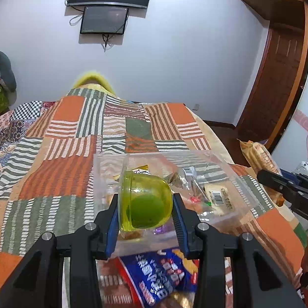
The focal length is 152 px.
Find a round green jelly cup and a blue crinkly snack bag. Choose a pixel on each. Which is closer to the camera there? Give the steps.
Round green jelly cup: at (145, 201), depth ≈ 10.0 cm
Blue crinkly snack bag: at (160, 278), depth ≈ 12.7 cm
Comparison: 10.0 < 12.7
Answer: round green jelly cup
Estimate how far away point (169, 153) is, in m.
0.284
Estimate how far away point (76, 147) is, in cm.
44.9
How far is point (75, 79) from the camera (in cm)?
120.8
